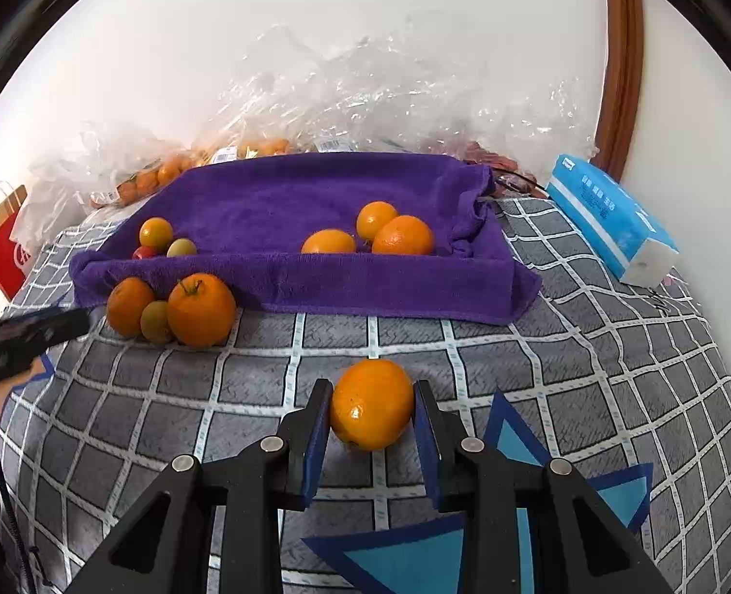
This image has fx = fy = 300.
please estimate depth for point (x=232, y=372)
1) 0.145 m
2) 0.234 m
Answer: 1) 0.145 m
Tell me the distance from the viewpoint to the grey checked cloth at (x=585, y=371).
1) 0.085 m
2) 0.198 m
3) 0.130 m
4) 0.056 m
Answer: 3) 0.130 m
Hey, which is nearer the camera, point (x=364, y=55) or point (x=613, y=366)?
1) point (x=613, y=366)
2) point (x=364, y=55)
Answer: 1) point (x=613, y=366)
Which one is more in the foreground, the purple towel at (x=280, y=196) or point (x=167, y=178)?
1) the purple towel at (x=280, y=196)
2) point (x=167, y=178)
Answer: 1) the purple towel at (x=280, y=196)
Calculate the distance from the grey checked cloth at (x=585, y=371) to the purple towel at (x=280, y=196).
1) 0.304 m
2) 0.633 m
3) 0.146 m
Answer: 1) 0.304 m
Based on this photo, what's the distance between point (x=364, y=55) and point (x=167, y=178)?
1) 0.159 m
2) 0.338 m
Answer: 2) 0.338 m
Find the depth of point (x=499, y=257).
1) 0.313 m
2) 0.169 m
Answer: 2) 0.169 m
